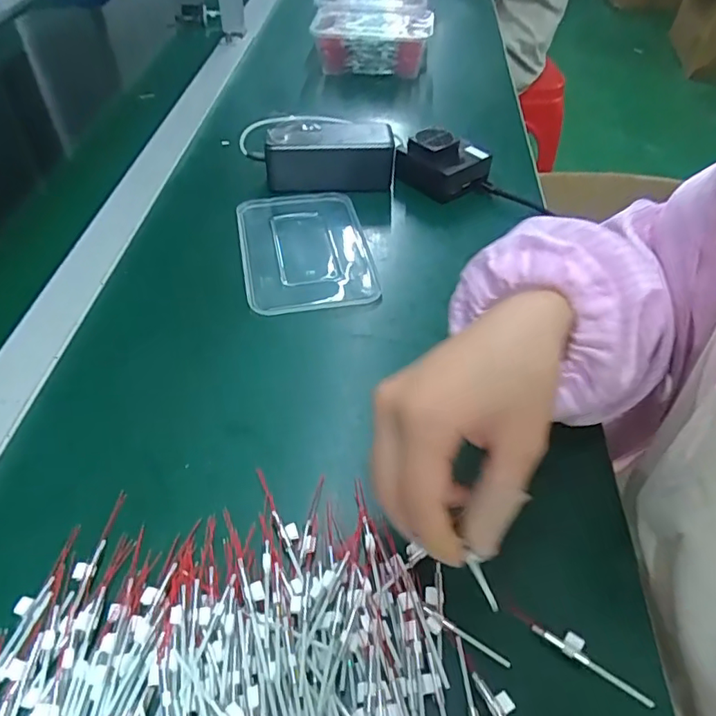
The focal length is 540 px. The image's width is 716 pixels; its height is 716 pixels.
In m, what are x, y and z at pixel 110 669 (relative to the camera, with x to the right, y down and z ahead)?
(-0.122, 0.153, 0.254)

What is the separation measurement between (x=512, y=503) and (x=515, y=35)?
1360 millimetres

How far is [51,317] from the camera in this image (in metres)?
0.44

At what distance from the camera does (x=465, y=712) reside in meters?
0.25

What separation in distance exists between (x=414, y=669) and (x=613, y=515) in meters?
0.16

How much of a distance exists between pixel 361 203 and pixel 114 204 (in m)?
0.26

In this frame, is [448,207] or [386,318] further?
[448,207]

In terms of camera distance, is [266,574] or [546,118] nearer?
[266,574]

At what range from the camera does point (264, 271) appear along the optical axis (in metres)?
0.47

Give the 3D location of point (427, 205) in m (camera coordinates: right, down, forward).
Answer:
(0.071, -0.155, 0.564)

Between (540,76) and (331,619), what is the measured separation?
4.773 ft

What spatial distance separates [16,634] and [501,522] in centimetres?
25.1

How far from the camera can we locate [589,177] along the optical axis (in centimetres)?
131.9

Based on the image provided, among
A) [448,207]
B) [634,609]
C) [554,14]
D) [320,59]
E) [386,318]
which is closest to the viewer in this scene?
[634,609]

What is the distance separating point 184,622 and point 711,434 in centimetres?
26.6

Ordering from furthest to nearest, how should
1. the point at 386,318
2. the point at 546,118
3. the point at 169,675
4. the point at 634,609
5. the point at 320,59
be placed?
1. the point at 546,118
2. the point at 320,59
3. the point at 386,318
4. the point at 634,609
5. the point at 169,675

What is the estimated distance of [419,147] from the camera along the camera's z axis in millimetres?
560

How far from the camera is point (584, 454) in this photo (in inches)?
13.72

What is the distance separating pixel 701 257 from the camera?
313 millimetres

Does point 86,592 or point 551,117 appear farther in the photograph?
point 551,117

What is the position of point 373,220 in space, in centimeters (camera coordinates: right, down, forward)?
(1.4, -13.7, 54.7)

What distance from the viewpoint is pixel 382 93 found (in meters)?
0.77

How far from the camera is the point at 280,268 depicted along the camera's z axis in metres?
0.47
